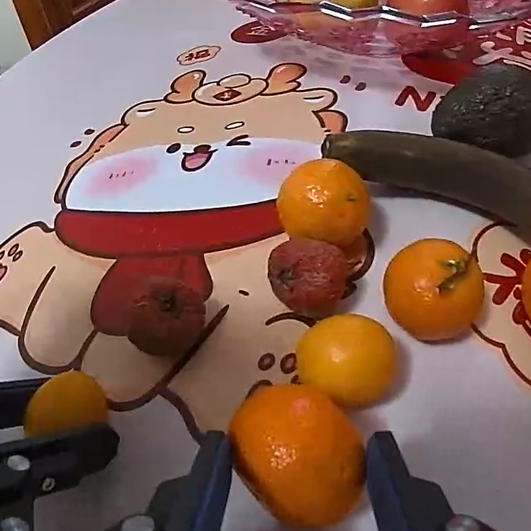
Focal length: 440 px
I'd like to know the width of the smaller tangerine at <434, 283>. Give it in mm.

Around 38mm

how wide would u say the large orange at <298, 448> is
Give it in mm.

Around 45mm

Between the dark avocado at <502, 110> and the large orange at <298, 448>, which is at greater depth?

The dark avocado

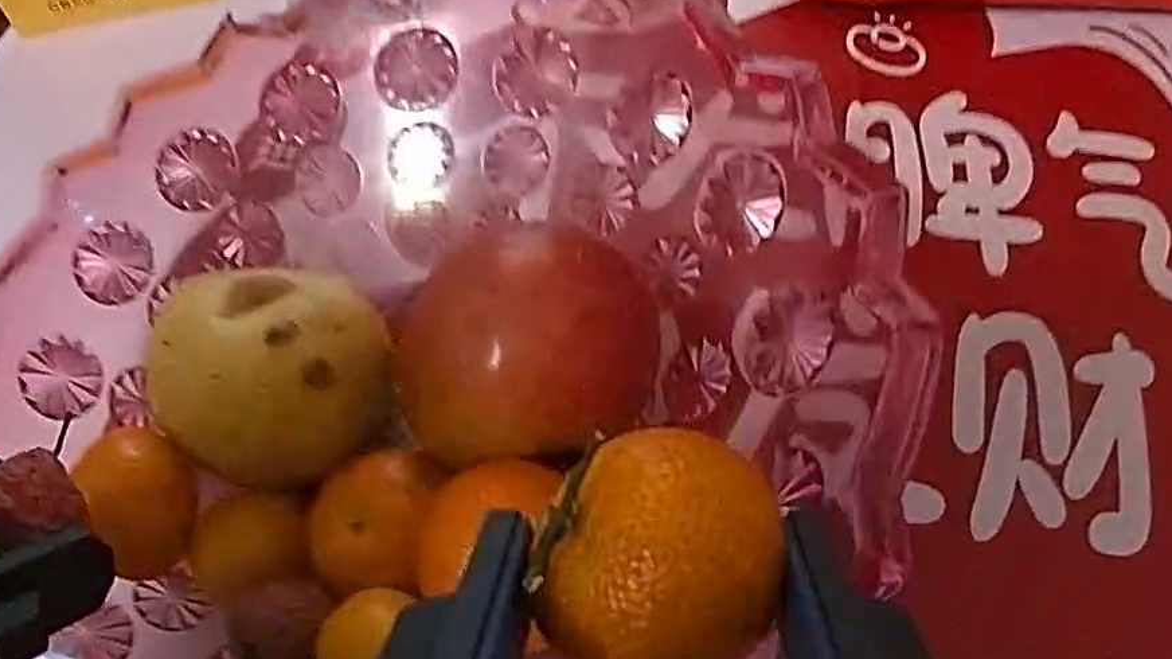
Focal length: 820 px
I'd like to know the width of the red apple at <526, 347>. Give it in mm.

Around 67mm

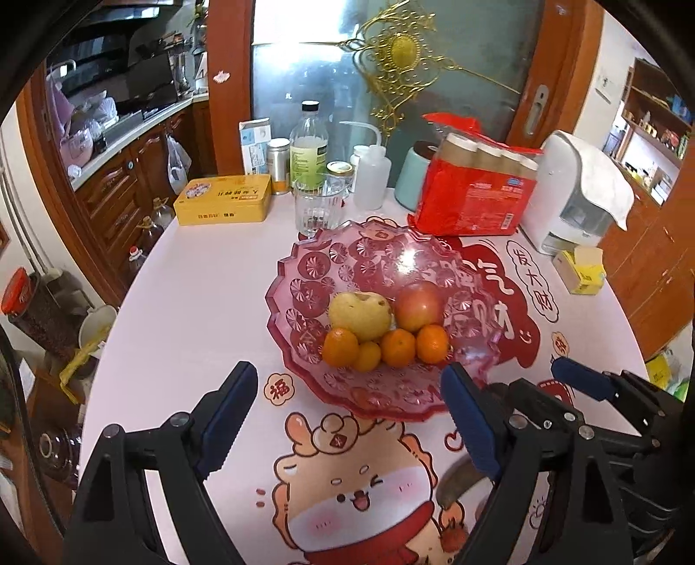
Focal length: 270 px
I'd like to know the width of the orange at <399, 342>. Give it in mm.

Around 39mm

